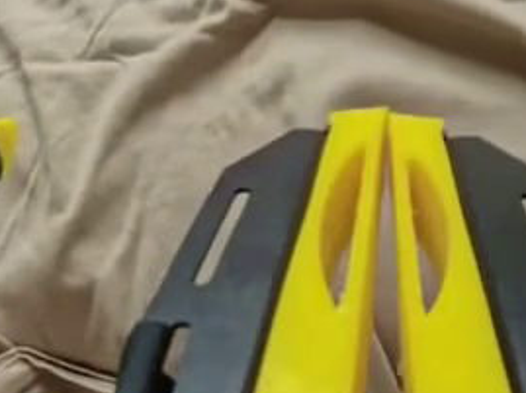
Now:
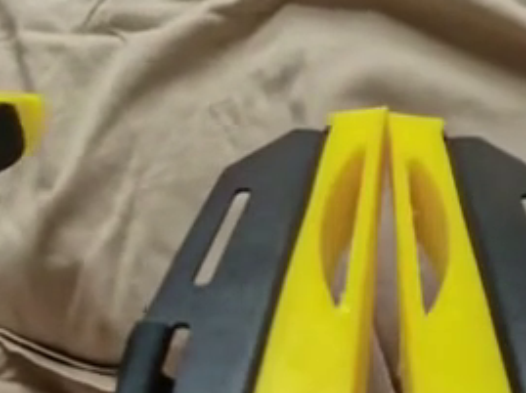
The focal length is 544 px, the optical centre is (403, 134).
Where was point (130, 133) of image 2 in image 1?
[133, 154]
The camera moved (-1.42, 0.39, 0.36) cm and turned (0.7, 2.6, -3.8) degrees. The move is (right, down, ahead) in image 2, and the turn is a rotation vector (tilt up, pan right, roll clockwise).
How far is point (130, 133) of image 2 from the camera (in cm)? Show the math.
Match in image 1: (133, 154)
Lens distortion: too large to triangulate
Estimated depth ≈ 22.7 cm
